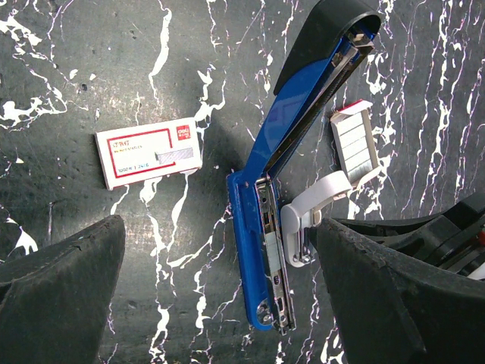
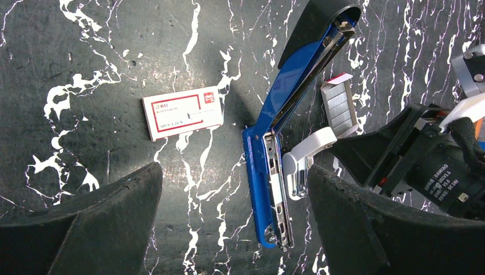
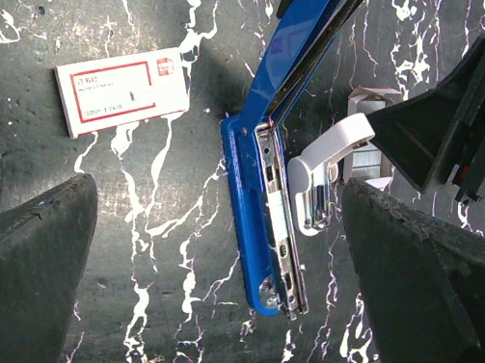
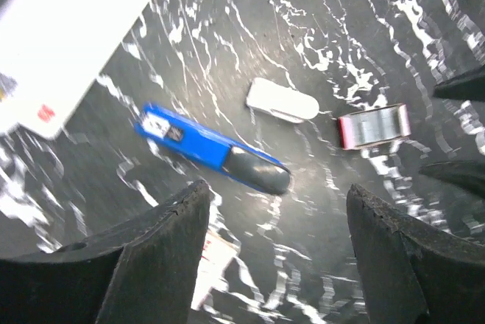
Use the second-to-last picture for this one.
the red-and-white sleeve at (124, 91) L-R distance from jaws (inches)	2.1 left
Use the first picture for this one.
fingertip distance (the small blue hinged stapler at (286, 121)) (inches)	3.2
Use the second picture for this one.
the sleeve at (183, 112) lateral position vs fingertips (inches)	1.9 left
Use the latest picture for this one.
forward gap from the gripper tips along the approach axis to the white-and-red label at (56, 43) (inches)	6.5
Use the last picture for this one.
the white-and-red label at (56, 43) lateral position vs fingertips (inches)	7.7 left
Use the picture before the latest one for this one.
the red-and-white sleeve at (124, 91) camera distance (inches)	9.1
